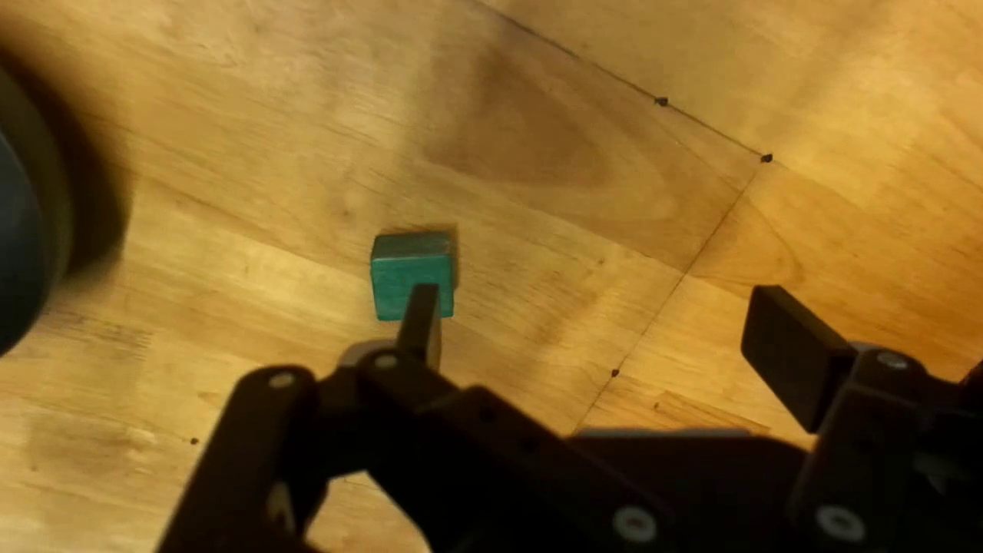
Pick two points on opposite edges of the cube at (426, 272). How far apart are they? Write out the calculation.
Actual size ≈ 4.2 cm
Endpoints: (371, 276), (457, 271)
Size in pixels = √((457 - 371)² + (276 - 271)²) = 86 px
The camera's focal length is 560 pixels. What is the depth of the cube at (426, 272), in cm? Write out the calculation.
Distance = focal length · actual size / size in pixels = 560 · 4.2 / 86 = 27.3 cm
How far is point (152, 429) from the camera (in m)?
0.335
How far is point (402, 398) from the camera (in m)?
0.100
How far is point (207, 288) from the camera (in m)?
0.298
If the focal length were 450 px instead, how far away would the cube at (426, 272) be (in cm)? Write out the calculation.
Distance = focal length · actual size / size in pixels = 450 · 4.2 / 86 = 22.0 cm
